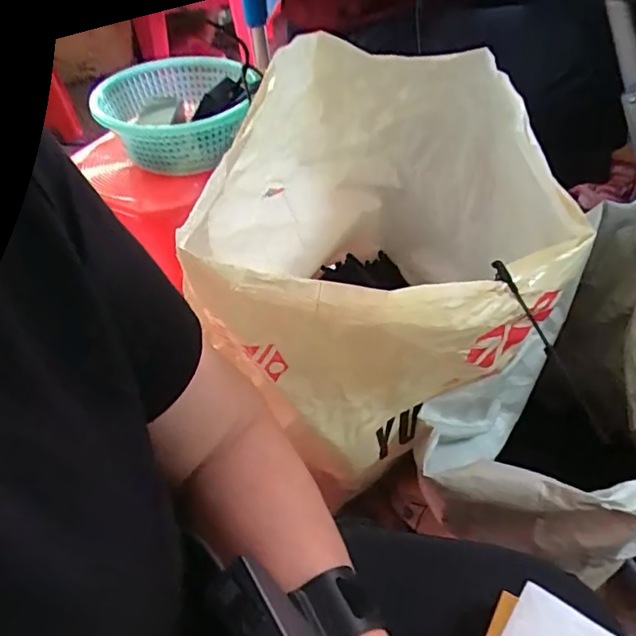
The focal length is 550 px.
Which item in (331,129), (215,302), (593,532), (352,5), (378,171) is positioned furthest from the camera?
(352,5)

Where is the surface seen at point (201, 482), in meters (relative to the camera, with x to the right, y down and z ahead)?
(-0.069, 0.098, 0.327)

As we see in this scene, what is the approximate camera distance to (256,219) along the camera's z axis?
0.608 meters

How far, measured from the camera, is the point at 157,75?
0.927m

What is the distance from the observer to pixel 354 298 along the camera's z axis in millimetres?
356

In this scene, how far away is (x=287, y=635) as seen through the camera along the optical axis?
0.815 ft

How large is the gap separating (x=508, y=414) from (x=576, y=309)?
0.203 metres

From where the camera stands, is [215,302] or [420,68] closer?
[215,302]

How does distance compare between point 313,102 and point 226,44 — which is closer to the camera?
point 313,102

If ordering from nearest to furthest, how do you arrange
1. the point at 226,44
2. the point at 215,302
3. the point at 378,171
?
1. the point at 215,302
2. the point at 378,171
3. the point at 226,44

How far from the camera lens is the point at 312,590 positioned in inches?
11.56

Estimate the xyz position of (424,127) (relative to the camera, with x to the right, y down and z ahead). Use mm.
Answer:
(125, -223, 643)

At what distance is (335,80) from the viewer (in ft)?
1.883

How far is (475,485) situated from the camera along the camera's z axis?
48.2cm

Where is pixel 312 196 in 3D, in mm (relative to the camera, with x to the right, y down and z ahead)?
(-6, -149, 673)

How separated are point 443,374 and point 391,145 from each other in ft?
1.032

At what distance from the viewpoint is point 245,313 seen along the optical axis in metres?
0.371

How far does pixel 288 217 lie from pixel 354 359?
0.894 feet

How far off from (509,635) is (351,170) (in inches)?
21.26

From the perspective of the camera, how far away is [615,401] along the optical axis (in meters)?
0.751

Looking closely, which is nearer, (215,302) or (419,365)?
(215,302)

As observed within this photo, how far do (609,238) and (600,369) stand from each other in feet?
0.606

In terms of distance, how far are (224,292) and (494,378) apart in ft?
1.140
